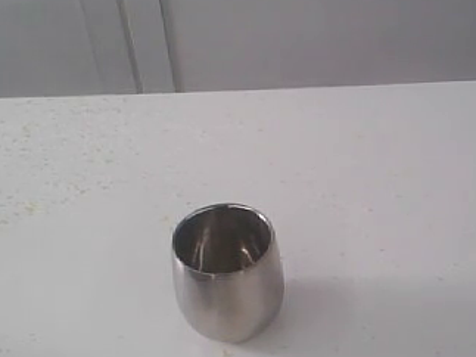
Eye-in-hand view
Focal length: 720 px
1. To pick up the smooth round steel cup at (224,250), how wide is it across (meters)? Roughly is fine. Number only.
0.07
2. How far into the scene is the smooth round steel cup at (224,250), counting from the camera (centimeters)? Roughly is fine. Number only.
50
